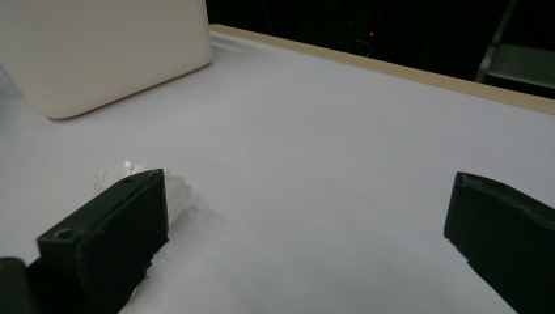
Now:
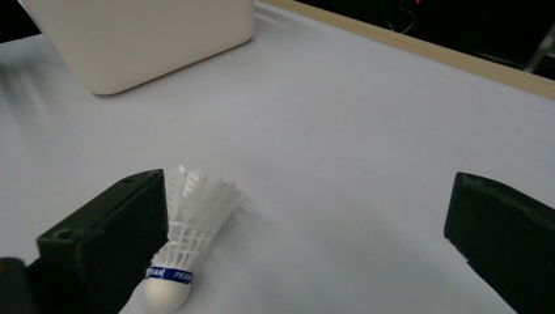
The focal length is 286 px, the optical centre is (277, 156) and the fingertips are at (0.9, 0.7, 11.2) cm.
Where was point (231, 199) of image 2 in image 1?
[185, 199]
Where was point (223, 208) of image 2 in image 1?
[178, 207]
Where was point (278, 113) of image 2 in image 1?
[234, 124]
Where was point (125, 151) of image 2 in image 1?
[80, 166]
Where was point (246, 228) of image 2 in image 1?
[200, 225]
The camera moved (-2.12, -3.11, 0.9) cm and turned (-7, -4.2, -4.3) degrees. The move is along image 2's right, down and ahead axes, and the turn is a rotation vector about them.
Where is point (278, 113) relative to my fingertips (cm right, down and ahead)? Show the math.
Match in image 1: (234, 124)
Lens distortion: small
Without the rotation = (234, 124) rotated by (7, 4.2, 4.3) degrees = (258, 86)
Shift in y = 86 − 113 = -27 px
Pixels from centre = 86 − 156 = -70 px
Depth = (focal length × move down − pixels from centre × move ahead) ÷ shift = (286 × (-3.11) − (-70) × 0.9) ÷ (-27) = (-889.46 − (-63)) ÷ (-27) = -826.46 ÷ (-27) = 30.6 cm
Right of the camera = (x − centre x) × depth ÷ focal length = (278 − 277) × 30.6 ÷ 286 = 0.1 cm
Down from the camera = (y − centre y) × depth ÷ focal length = (113 − 156) × 30.6 ÷ 286 = -4.6 cm
Offset = (right, down, depth) − fingertips = (0.1, -4.6, 30.6) − (0.9, 0.7, 11.2) = (-0.8, -5.3, 19.4) cm
Between the fingers? no
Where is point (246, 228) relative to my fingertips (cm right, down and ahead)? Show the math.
Match in image 1: (200, 225)
Lens distortion: small
Without the rotation = (200, 225) rotated by (7, 4.2, 4.3) degrees = (220, 183)
Shift in y = 183 − 228 = -45 px
Pixels from centre = 183 − 156 = 27 px
Depth = (focal length × move down − pixels from centre × move ahead) ÷ shift = (286 × (-3.11) − 27 × 0.9) ÷ (-45) = (-889.46 − 24.3) ÷ (-45) = -913.76 ÷ (-45) = 20.3 cm
Right of the camera = (x − centre x) × depth ÷ focal length = (246 − 277) × 20.3 ÷ 286 = -2.2 cm
Down from the camera = (y − centre y) × depth ÷ focal length = (228 − 156) × 20.3 ÷ 286 = 5.1 cm
Offset = (right, down, depth) − fingertips = (-2.2, 5.1, 20.3) − (0.9, 0.7, 11.2) = (-3.1, 4.4, 9.1) cm
Between the fingers? no
